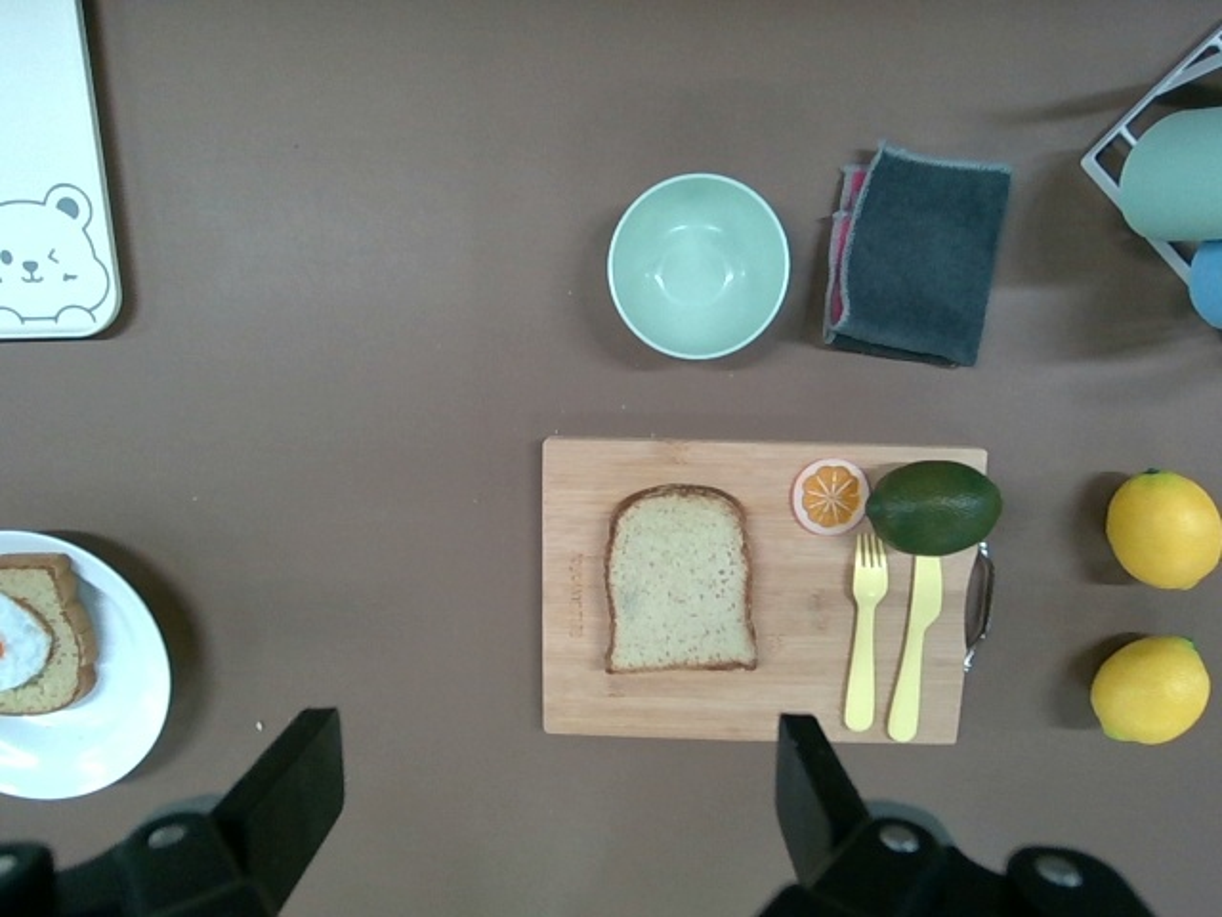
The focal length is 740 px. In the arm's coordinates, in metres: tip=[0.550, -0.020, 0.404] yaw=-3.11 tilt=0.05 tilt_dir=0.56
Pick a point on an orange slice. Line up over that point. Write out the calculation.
Orange slice: pixel (829, 495)
Where the gripper would land: (618, 467)
Gap right in the image ≈ 0.156 m
Gap up in the image ≈ -0.021 m
Image right, in the arm's axes = (cos(yaw), sin(yaw)) = (cos(-3.11), sin(-3.11)) = (-1.000, -0.032)
Image up, in the arm's axes = (-sin(yaw), cos(yaw)) = (0.032, -1.000)
Move = gap right × image right + gap up × image up = 0.156 × (-1.000, -0.032) + (-0.021) × (0.032, -1.000) = (-0.157, 0.016) m
Goal = tip + move = (0.550, -0.020) + (-0.157, 0.016) = (0.393, -0.004) m
Length of the move = √((-0.157)² + 0.016²) = 0.158 m
Lined up already (within 0.02 m)? 0.158 ≥ 0.02, so no
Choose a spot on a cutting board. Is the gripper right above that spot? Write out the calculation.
Cutting board: pixel (799, 568)
Where the gripper would land: (618, 467)
Gap right in the image ≈ 0.137 m
Gap up in the image ≈ -0.078 m
Image right, in the arm's axes = (cos(yaw), sin(yaw)) = (cos(-3.11), sin(-3.11)) = (-1.000, -0.032)
Image up, in the arm's axes = (-sin(yaw), cos(yaw)) = (0.032, -1.000)
Move = gap right × image right + gap up × image up = 0.137 × (-1.000, -0.032) + (-0.078) × (0.032, -1.000) = (-0.139, 0.074) m
Goal = tip + move = (0.550, -0.020) + (-0.139, 0.074) = (0.411, 0.054) m
Length of the move = √((-0.139)² + 0.074²) = 0.157 m
Lined up (within 0.02 m)? 0.157 ≥ 0.02, so no
